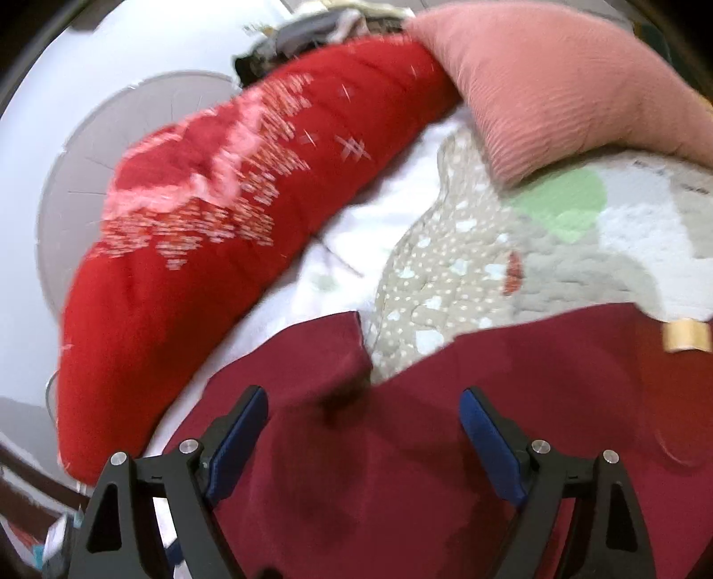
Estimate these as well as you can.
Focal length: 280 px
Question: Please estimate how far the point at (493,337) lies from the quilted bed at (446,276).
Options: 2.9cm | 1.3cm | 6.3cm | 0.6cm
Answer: 6.3cm

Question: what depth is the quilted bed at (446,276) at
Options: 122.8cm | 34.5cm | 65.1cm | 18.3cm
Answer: 18.3cm

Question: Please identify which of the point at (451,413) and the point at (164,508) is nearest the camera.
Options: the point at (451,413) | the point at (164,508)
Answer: the point at (451,413)

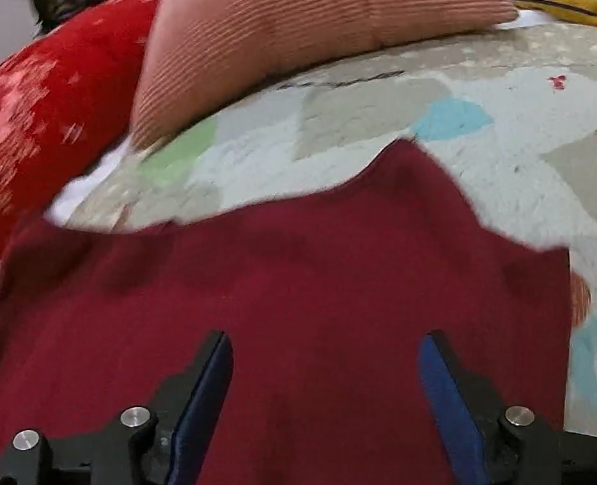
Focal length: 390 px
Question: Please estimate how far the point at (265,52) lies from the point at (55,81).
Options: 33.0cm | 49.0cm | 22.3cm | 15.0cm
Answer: 33.0cm

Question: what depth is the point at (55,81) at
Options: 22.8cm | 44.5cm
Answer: 44.5cm

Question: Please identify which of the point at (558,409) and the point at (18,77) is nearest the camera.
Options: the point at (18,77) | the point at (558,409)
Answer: the point at (558,409)

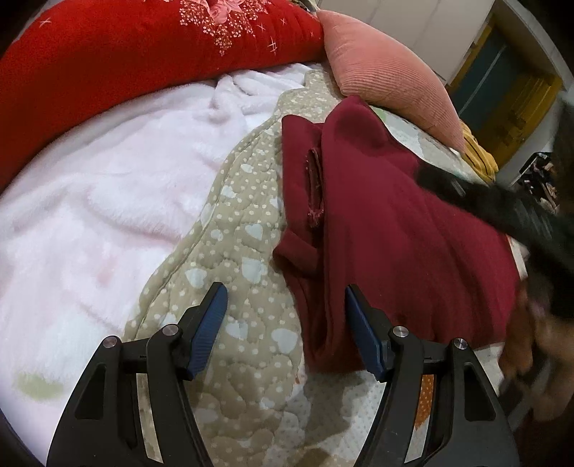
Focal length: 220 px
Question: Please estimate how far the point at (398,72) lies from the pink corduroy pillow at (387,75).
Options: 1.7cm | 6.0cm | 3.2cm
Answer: 3.2cm

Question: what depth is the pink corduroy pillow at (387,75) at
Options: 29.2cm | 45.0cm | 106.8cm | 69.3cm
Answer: 29.2cm

